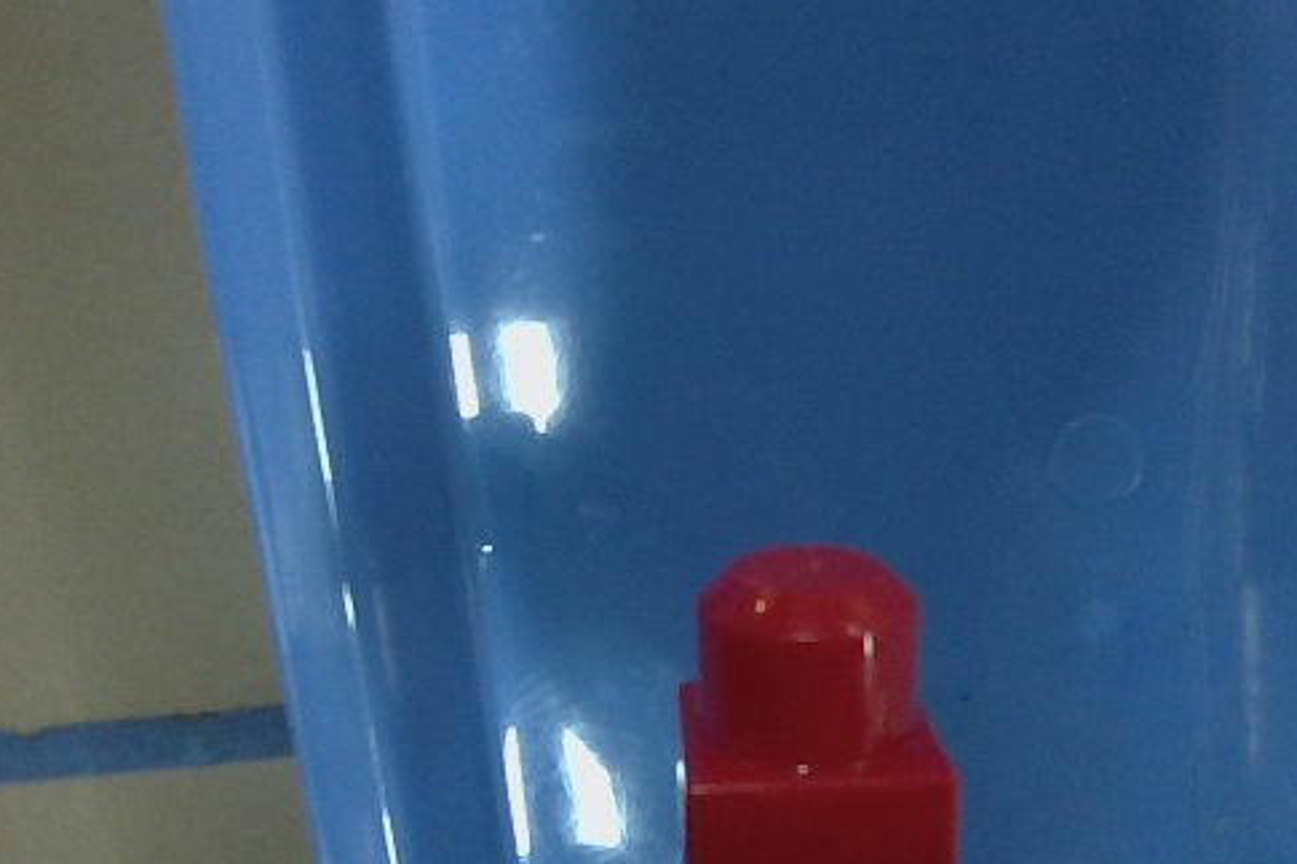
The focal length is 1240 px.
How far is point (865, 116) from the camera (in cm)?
19.5
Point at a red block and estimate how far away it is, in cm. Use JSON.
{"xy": [822, 777], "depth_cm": 13.9}
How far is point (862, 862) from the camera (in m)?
0.139
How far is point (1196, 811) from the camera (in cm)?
22.9
